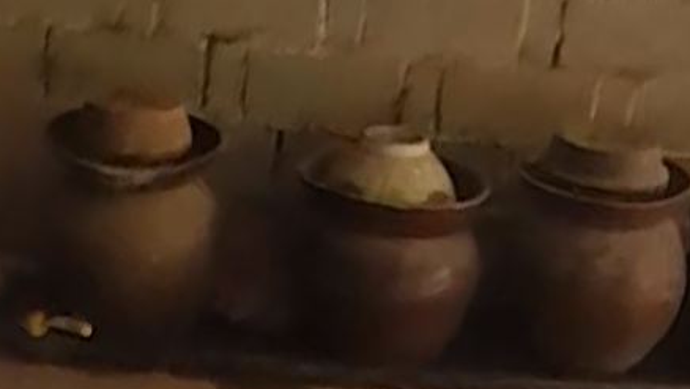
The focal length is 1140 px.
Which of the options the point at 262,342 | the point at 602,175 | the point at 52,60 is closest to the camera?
the point at 602,175

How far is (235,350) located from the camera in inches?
69.87

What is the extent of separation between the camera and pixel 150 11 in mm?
1936

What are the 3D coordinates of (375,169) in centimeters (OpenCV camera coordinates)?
(4.7, -3.8, 172.9)

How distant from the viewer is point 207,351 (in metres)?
1.80

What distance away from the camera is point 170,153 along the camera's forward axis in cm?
164.0

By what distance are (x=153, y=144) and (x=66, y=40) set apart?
1.368 feet

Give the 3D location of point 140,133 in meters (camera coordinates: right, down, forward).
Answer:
(-0.296, -0.089, 1.636)

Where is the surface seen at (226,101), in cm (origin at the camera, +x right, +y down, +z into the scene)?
(-20.7, -16.1, 196.3)

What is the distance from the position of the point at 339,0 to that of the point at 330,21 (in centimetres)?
5.5

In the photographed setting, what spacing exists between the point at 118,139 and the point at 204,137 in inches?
7.01

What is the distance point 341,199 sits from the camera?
1.66 m

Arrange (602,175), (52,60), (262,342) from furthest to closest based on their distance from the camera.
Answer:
(52,60)
(262,342)
(602,175)

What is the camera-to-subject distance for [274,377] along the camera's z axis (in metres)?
1.70

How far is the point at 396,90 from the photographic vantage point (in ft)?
6.33

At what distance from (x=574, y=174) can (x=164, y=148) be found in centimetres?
58.2

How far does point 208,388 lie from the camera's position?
162.7cm

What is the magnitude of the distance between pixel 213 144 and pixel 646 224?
65.9 centimetres

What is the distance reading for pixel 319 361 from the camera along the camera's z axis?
5.569 ft

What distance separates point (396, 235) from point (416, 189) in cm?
9.2

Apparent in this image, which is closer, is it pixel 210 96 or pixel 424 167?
pixel 424 167

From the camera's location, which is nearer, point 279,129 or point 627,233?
point 627,233
